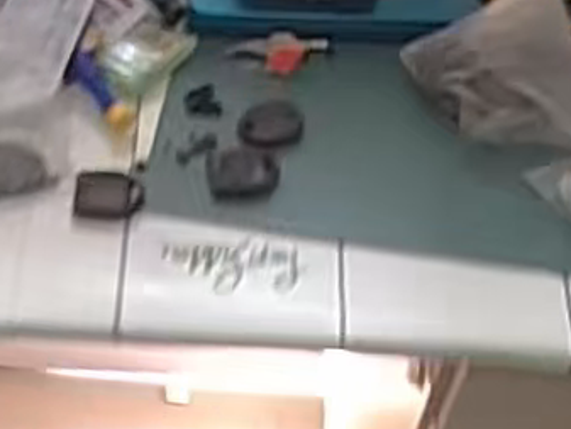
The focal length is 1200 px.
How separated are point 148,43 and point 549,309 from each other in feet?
0.935

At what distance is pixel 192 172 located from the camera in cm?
69.2

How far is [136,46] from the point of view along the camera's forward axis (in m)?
0.736

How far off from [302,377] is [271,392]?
0.039 m

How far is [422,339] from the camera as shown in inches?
24.96

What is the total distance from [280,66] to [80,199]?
0.152 meters

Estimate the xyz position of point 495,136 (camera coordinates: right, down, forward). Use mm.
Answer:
(116, -43, 699)

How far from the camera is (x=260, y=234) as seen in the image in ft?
2.187

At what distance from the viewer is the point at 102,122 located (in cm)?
70.1

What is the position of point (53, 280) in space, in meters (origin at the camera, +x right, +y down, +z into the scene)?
(-0.126, 0.035, 0.639)

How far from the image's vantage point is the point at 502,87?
0.691m

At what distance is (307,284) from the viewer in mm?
650

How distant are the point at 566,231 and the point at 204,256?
0.649ft

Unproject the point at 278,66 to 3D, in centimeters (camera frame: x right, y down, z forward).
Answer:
(-0.5, -8.8, 73.6)

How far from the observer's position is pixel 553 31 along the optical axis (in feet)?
2.362

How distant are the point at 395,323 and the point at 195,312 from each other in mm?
104

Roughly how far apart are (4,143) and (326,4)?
0.727ft

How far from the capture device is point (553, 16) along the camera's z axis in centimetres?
72.4
